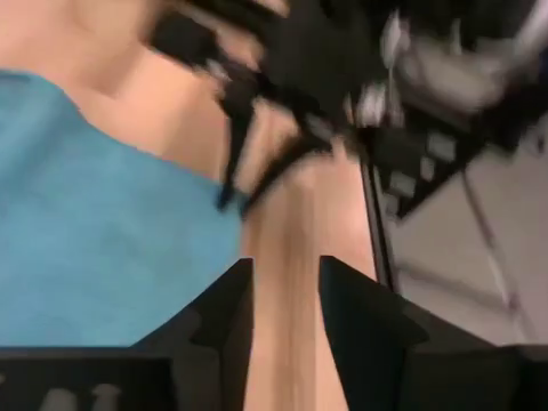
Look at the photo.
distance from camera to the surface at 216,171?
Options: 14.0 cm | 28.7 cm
28.7 cm
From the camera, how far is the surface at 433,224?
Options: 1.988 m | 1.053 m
1.988 m
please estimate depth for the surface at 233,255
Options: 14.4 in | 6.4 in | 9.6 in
9.6 in
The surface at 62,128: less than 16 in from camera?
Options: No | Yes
Yes
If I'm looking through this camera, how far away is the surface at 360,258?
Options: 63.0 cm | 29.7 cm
29.7 cm
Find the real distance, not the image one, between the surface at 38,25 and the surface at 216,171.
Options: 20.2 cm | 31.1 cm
20.2 cm
